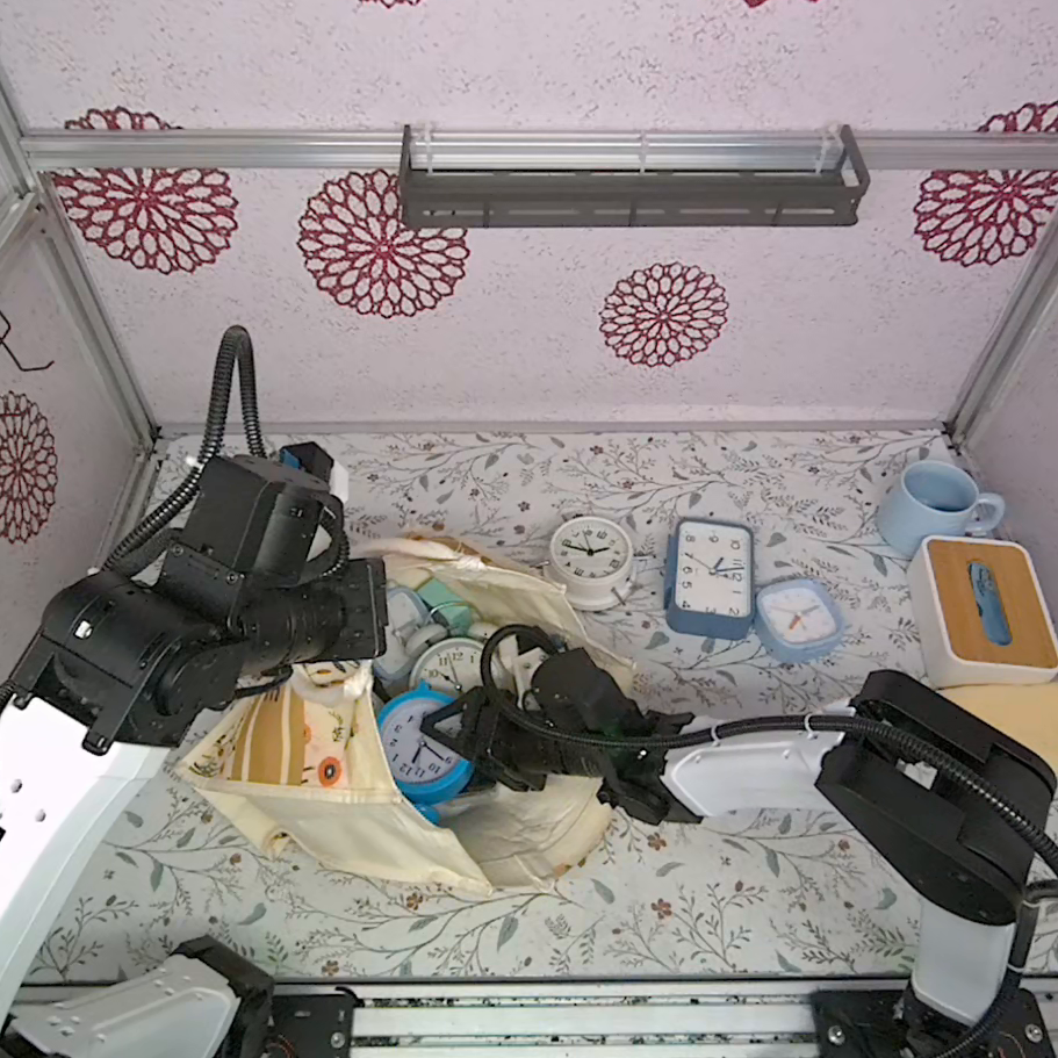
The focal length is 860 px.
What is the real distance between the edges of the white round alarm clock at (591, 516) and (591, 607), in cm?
11.8
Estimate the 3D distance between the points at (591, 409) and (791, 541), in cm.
34.3
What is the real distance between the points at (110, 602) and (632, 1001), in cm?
62.4
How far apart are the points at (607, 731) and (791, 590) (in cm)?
42.3
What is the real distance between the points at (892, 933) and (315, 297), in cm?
95.6
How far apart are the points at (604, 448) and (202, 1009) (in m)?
0.827
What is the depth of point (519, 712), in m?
0.810
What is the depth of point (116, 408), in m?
1.206
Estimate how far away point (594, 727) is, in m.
0.711
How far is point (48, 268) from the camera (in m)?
1.027
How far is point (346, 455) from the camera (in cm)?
120.9
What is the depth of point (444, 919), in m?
0.821
